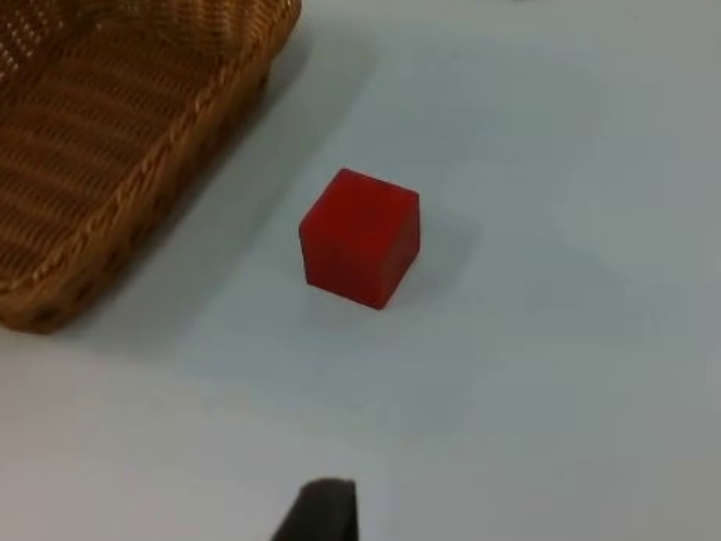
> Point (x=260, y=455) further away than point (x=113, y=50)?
No
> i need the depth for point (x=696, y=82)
63.0 centimetres
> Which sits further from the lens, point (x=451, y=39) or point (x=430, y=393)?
Point (x=451, y=39)
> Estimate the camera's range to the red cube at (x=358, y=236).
49.7 centimetres
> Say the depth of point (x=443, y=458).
46.6 centimetres
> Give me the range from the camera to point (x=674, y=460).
45.8 centimetres
